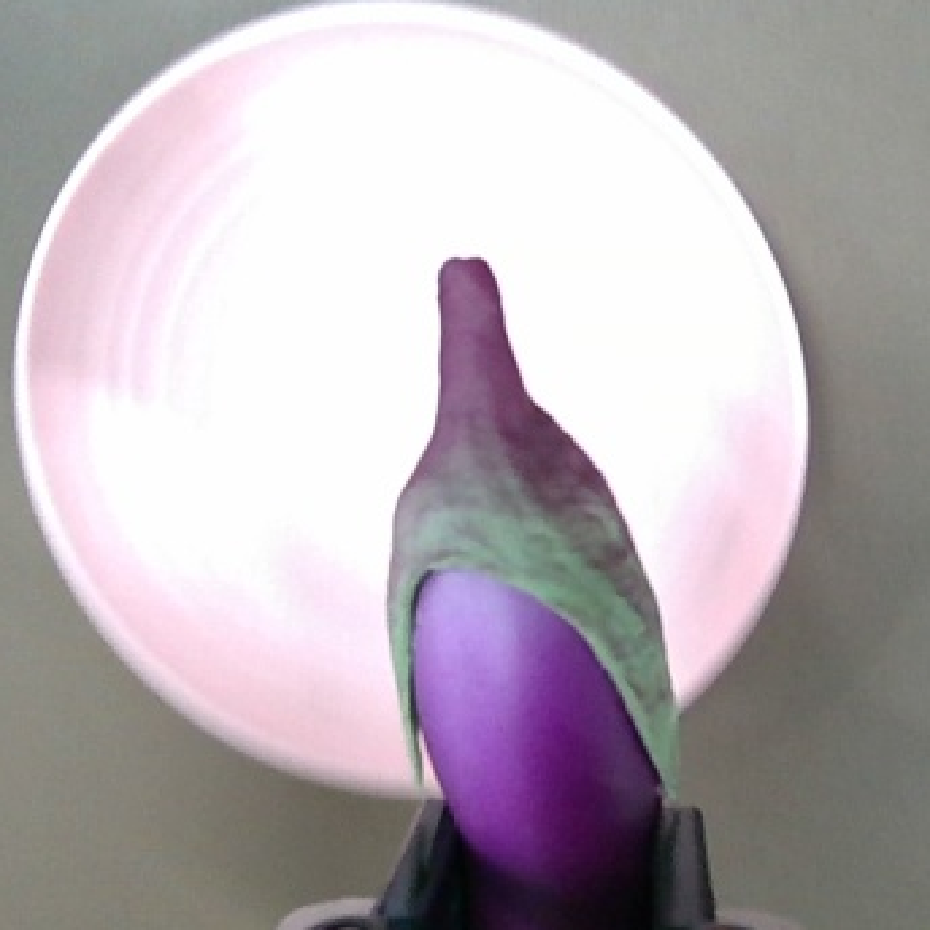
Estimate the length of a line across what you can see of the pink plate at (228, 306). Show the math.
Physical span ≈ 19.5 cm
Edges: (37, 503), (774, 262)
Span in pixels = √((774 − 37)² + (503 − 262)²) = 775 px
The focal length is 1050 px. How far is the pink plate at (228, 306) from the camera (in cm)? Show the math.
Depth = focal length × physical span / span in pixels = 1050 × 19.5 / 775 = 26.4 cm
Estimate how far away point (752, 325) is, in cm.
25.7
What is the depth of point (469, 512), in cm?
12.8
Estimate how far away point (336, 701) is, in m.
0.293
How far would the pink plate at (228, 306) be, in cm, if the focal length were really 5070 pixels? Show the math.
Depth = focal length × physical span / span in pixels = 5070 × 19.5 / 775 = 127.6 cm
